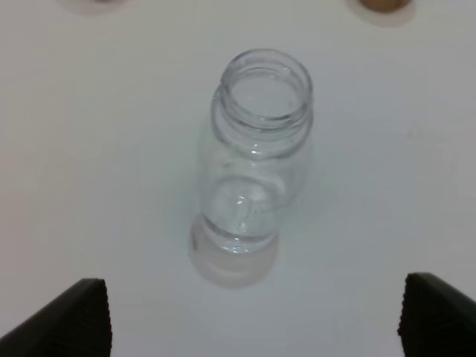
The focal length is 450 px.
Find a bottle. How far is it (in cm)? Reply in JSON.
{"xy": [235, 189], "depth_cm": 32.1}
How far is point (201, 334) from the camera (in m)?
0.274
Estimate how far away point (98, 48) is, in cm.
37.0
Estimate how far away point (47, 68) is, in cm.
35.6
